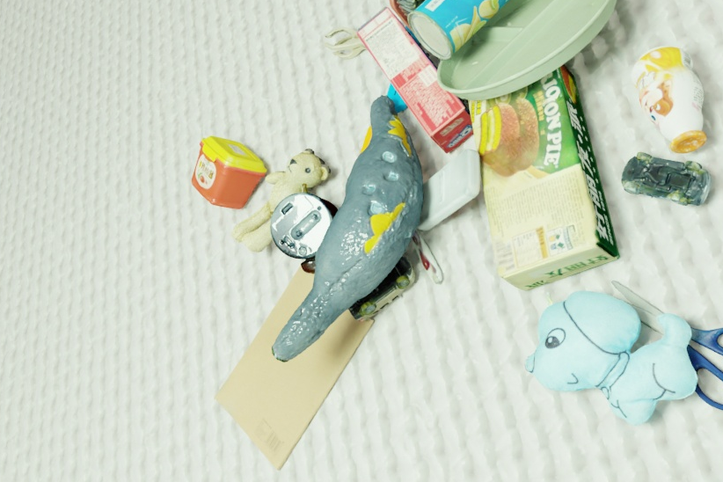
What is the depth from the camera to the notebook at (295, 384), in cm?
99.7
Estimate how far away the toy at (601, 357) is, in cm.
76.0
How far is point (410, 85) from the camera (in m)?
0.974
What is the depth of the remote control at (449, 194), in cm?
91.3
